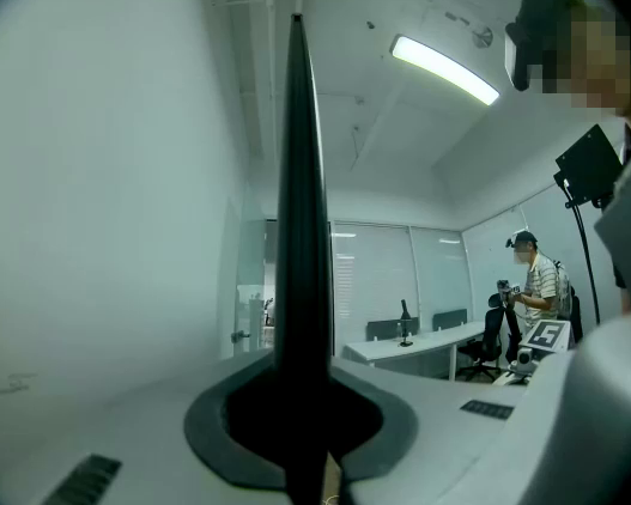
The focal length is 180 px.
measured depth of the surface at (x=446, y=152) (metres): 2.44
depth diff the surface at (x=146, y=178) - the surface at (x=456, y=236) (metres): -2.16
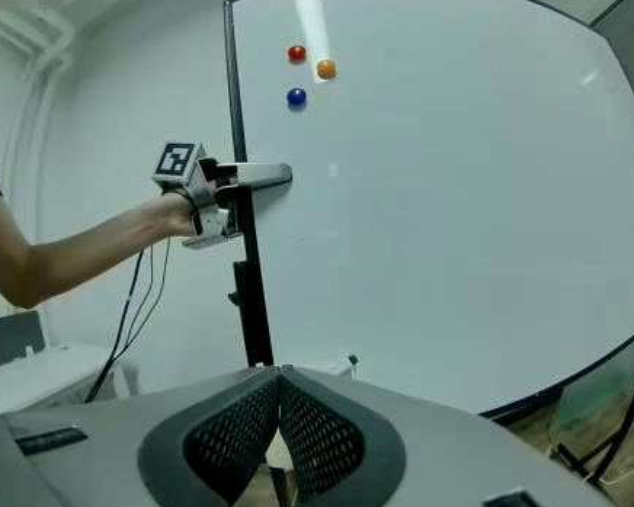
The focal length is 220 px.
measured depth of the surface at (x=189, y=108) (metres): 0.79
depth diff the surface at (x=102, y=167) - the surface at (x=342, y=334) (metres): 0.50
